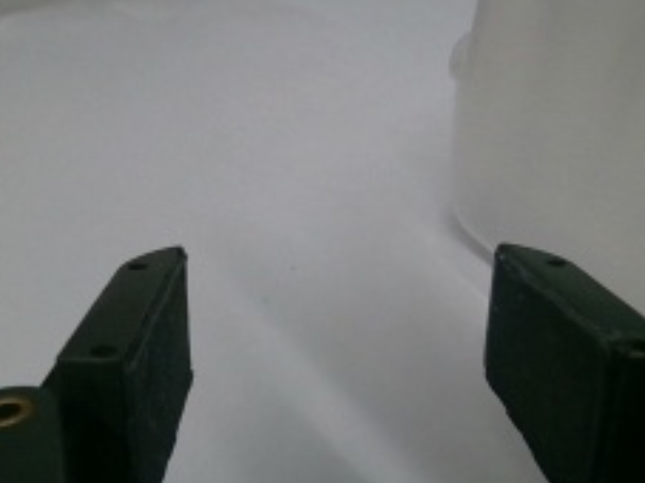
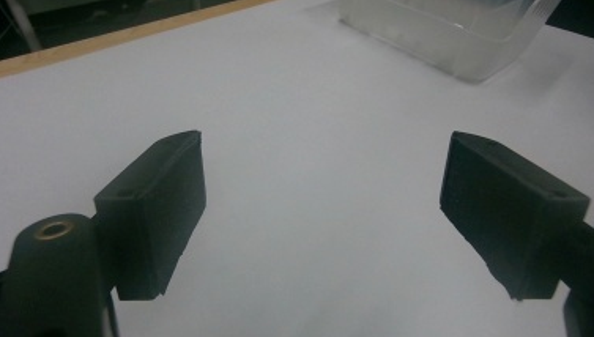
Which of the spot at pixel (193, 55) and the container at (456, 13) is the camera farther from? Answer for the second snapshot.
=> container at (456, 13)
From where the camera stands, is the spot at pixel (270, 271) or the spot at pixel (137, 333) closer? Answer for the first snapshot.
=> spot at pixel (137, 333)
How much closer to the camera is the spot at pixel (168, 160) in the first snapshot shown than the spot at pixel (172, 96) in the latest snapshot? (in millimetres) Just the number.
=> 110
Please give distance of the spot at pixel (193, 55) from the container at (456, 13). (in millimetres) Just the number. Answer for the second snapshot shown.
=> 353
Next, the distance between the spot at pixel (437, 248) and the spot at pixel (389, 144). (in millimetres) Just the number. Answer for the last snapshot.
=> 101
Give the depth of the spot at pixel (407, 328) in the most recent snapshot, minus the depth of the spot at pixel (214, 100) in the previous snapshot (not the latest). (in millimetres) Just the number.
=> -46
